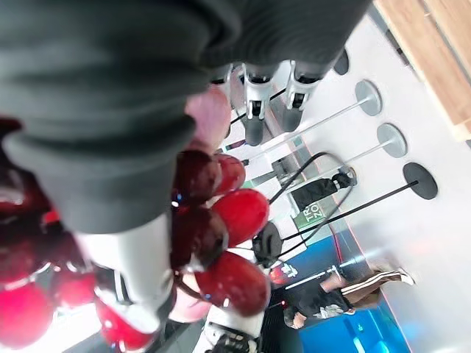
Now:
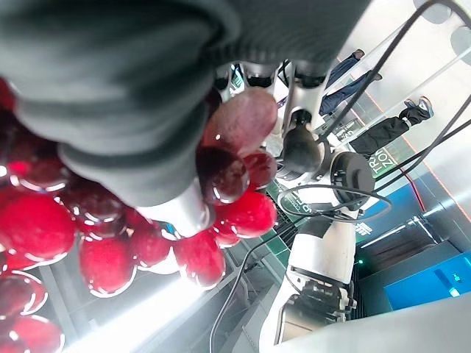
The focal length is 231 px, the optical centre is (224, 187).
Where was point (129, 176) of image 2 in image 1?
moved
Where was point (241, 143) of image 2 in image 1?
moved
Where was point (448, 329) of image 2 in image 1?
out of view
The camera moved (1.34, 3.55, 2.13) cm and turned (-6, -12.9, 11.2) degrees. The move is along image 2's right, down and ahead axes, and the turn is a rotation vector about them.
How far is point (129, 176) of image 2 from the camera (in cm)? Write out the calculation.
In image 1: it moved, so can't triangulate
Depth: about 6.5 cm
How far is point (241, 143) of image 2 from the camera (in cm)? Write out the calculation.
In image 1: it moved, so can't triangulate
Depth: about 9.8 cm
